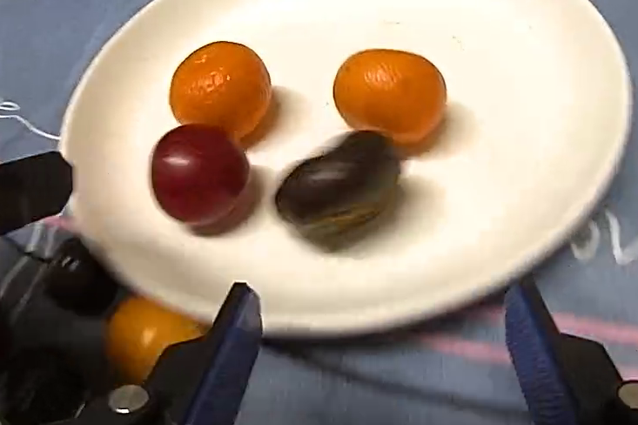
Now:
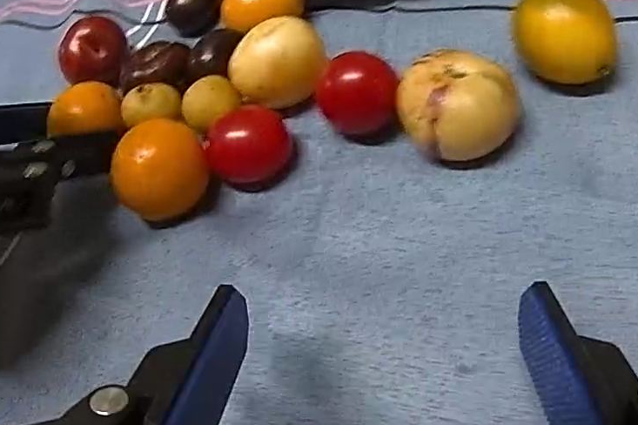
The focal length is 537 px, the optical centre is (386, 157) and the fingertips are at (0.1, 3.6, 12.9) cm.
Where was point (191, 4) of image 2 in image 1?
[77, 277]
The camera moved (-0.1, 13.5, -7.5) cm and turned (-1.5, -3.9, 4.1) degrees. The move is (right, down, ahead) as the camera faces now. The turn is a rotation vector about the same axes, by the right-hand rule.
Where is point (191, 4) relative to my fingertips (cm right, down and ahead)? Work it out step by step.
In image 1: (77, 277)
Lens distortion: too large to triangulate
Depth ~ 26.4 cm
Right of the camera ~ -10.4 cm
Down from the camera ~ -8.1 cm
From the fingertips = (right, down, depth) - fingertips = (-10.4, -8.1, 26.4) - (0.1, 3.6, 12.9) = (-10.5, -11.7, 13.5) cm
Between the fingers? no
